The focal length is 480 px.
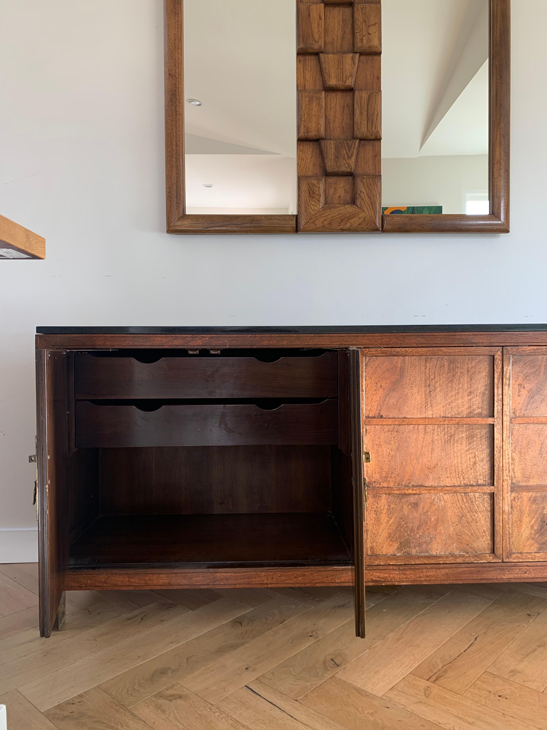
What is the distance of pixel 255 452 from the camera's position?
1650 mm

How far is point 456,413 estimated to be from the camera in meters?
1.22

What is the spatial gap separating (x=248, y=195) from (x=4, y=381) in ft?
3.47

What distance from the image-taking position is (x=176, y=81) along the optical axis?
1.62m

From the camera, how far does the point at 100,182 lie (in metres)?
1.67

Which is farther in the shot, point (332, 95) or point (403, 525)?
point (332, 95)

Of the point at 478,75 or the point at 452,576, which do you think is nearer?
the point at 452,576

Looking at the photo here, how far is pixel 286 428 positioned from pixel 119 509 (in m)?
0.75

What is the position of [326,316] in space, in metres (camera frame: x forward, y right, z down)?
(1.70, 0.19, -0.17)

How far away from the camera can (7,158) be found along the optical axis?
1650mm

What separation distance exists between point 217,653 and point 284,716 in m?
0.25

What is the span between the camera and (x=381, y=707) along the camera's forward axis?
93 cm

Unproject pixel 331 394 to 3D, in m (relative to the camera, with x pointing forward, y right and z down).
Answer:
(1.25, 0.15, 0.08)

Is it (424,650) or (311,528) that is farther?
(311,528)

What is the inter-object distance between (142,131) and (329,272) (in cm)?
81

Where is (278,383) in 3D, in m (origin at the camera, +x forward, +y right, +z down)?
(1.25, 0.01, 0.05)

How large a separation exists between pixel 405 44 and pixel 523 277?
2.94ft

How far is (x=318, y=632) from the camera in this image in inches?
46.9

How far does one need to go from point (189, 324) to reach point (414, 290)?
80 cm

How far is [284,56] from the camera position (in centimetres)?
164

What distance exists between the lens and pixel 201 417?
125 cm
